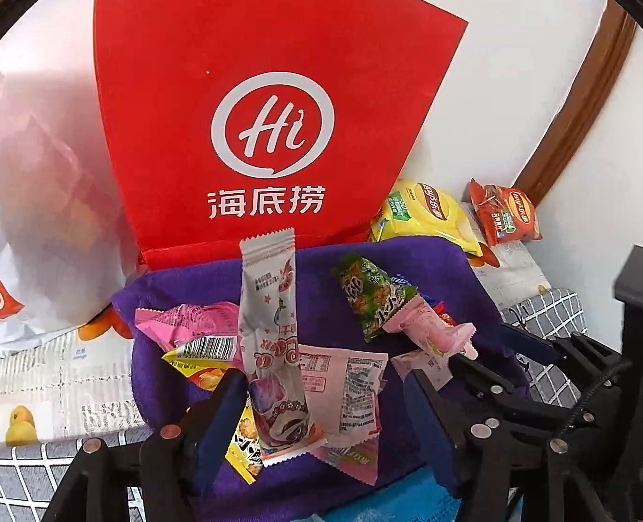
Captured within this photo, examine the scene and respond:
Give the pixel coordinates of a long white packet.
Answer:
[269,340]

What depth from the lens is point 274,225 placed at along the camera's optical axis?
0.25m

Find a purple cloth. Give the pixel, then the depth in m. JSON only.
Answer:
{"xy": [321, 286], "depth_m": 0.283}

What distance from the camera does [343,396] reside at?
15.4cm

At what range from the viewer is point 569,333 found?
1.112 feet

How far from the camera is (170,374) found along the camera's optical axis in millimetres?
184

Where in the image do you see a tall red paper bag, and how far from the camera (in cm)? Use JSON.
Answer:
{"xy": [265, 128], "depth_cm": 17.7}

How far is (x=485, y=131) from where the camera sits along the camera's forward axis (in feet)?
1.27

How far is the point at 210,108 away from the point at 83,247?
143 mm

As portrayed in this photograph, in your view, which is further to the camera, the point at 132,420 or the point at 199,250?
the point at 199,250

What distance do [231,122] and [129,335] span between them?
7.86 inches

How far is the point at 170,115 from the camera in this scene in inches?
5.65

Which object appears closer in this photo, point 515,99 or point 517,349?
point 517,349

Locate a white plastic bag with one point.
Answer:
[24, 184]

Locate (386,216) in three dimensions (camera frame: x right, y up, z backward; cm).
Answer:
(7.4, 5.1, -32.2)

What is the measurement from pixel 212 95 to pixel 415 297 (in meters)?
0.23

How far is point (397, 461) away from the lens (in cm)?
16.6

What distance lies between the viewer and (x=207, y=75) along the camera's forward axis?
5.24 inches

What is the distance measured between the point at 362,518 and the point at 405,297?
0.19m

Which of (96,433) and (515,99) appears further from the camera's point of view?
(515,99)

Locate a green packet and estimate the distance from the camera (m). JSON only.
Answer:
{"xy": [367, 298], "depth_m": 0.249}

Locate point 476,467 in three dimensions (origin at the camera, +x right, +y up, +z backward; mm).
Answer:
(41, -52, -53)
